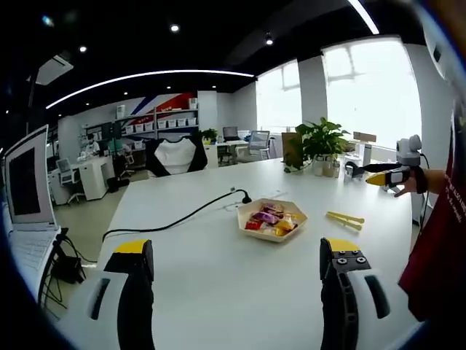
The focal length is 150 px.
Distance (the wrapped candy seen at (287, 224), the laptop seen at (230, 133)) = 311.9 centimeters
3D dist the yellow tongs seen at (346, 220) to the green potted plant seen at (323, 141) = 57.8 centimeters
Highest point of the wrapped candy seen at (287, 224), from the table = 4.4 centimeters
